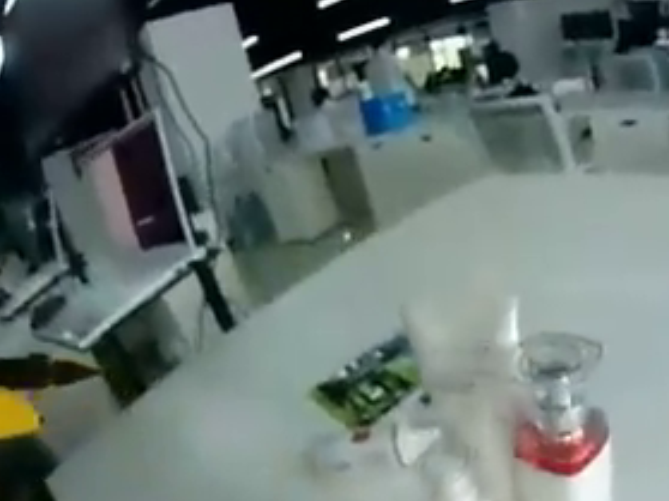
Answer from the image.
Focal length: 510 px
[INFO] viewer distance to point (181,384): 0.700 metres
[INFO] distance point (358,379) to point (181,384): 0.304 metres
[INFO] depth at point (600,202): 0.864 metres
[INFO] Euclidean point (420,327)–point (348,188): 3.704 metres
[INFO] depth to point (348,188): 3.902 metres
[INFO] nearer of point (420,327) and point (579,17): Point (420,327)
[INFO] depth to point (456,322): 0.222 metres
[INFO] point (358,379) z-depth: 0.537 metres
